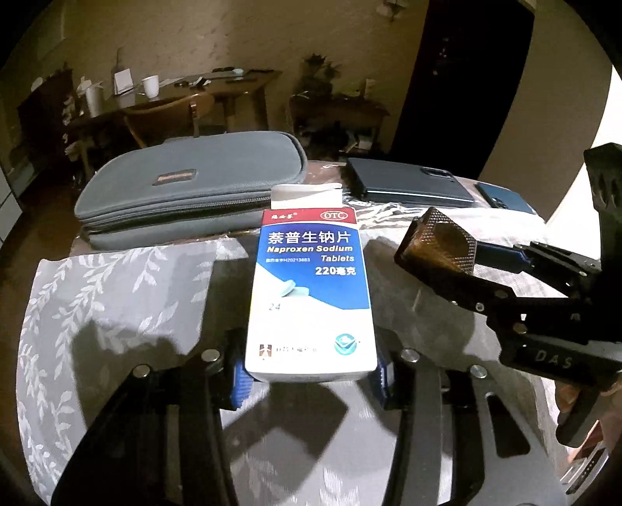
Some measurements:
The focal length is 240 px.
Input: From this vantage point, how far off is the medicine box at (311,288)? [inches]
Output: 3.5 in
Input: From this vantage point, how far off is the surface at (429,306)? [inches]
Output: 6.2 in
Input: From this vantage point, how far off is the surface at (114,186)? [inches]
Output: 5.9 in
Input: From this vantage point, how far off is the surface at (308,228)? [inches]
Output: 4.2 in
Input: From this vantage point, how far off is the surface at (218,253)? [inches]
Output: 6.6 in
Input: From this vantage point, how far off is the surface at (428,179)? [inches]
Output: 9.6 in
